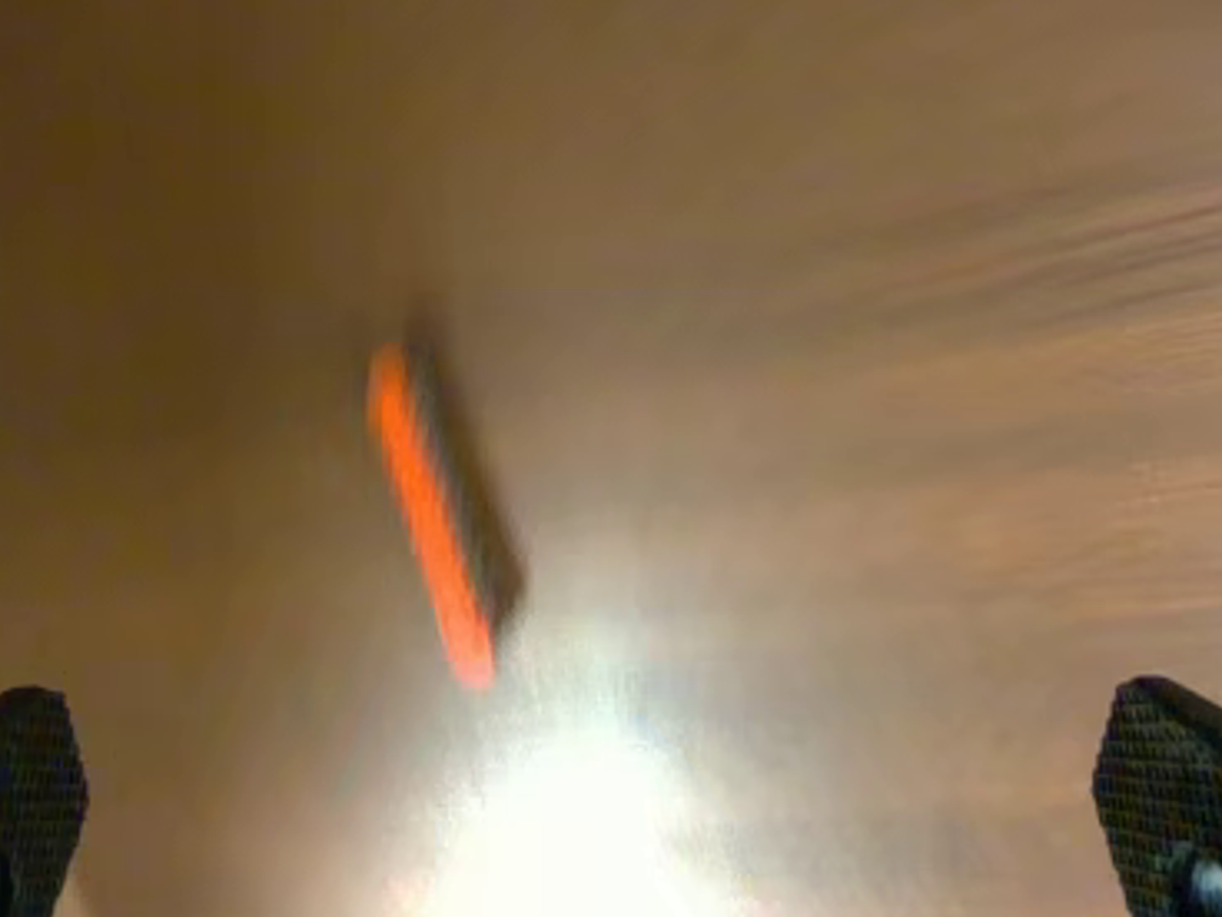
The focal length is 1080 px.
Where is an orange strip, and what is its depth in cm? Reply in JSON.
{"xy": [400, 426], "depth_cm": 41.6}
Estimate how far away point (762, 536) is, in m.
0.38
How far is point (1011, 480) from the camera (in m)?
0.35
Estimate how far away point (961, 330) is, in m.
0.34
